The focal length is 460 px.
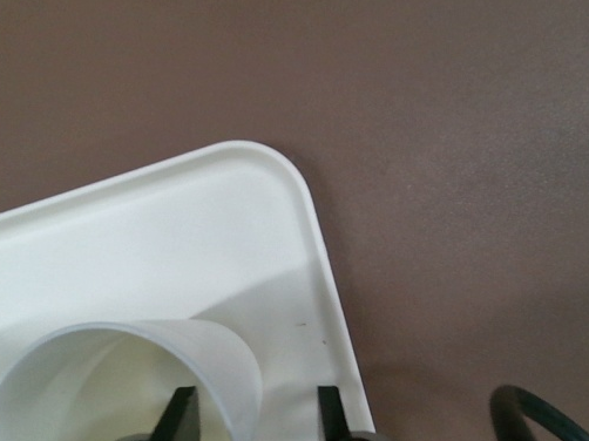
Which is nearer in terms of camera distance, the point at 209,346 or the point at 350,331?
the point at 209,346

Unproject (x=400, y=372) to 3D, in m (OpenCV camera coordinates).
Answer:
(0.045, 0.065, 0.191)

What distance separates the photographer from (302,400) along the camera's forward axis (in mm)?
193

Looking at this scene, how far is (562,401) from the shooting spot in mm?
183

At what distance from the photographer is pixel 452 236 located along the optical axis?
0.194m

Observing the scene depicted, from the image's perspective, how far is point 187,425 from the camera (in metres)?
0.140

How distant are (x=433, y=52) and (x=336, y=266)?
0.103m

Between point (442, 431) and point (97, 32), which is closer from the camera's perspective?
point (442, 431)

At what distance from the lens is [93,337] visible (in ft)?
0.534

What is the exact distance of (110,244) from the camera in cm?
20.9

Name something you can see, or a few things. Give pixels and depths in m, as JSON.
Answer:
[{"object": "wall", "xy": [242, 388], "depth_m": 0.157}]

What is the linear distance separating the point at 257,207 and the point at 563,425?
154 millimetres

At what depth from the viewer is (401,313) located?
0.193 meters

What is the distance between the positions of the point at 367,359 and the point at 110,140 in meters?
0.155

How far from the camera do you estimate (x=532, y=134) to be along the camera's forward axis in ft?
0.636

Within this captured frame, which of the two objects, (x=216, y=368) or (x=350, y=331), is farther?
(x=350, y=331)

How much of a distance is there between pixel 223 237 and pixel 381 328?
0.263 feet

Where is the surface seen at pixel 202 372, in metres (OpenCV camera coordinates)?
(-0.027, 0.044, 0.128)
